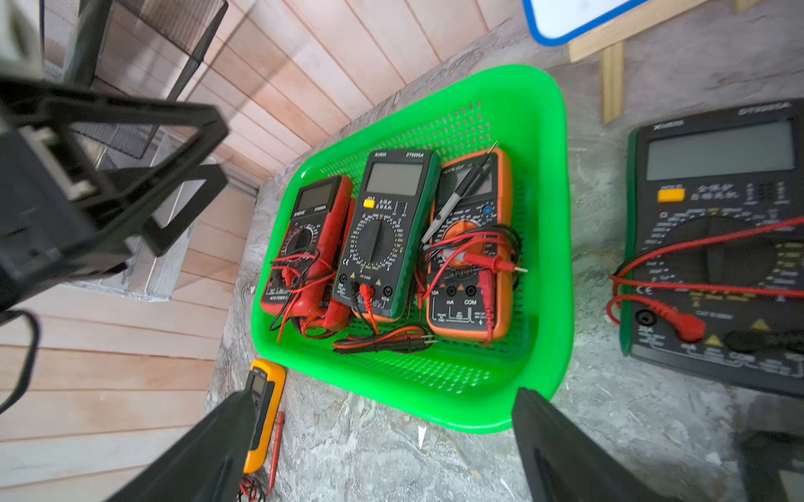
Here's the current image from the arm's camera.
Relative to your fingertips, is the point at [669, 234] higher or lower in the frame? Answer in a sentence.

In the frame, the point at [669, 234] appears higher than the fingertips.

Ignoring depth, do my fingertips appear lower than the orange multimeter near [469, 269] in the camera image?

Yes.

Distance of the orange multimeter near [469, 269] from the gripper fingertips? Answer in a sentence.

The orange multimeter near [469, 269] is located 17.7 centimeters from the end effector's fingertips.

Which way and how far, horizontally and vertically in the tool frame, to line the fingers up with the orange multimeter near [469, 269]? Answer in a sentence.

The sideways and vertical offset from the gripper's axis to the orange multimeter near [469, 269] is 7.3 centimeters right and 4.1 centimeters down.

